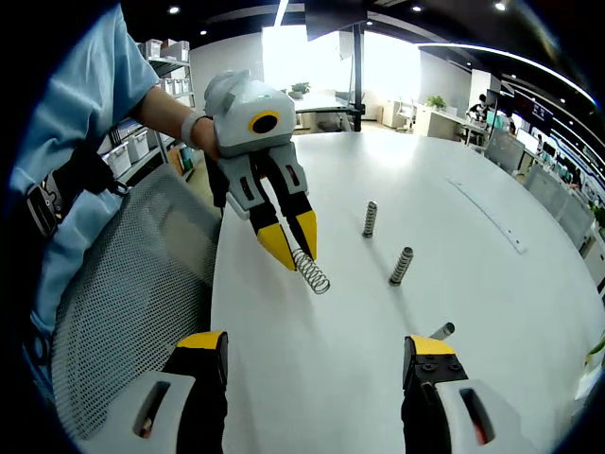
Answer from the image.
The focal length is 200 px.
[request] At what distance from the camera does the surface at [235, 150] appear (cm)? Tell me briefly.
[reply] The depth of the surface at [235, 150] is 16.8 centimeters.
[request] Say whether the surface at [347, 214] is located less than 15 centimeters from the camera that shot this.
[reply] No.
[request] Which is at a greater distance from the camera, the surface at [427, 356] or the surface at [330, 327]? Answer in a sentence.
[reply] Of the surface at [427, 356] and the surface at [330, 327], the more remote from the camera is the surface at [330, 327].
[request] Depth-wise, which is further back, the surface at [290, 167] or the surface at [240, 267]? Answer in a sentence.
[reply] Out of the surface at [290, 167] and the surface at [240, 267], the one further from the camera is the surface at [240, 267].
